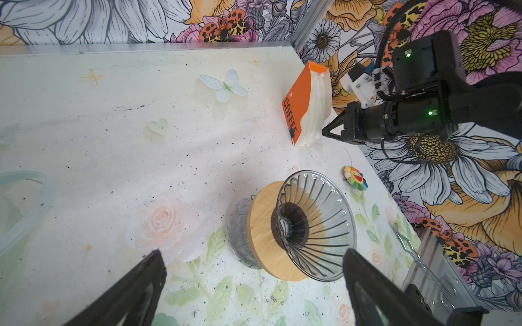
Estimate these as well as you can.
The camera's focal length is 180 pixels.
The width of the orange filter pack is 11.9 cm.
Along the camera's viewing axis, the orange filter pack is 40.2 cm out.
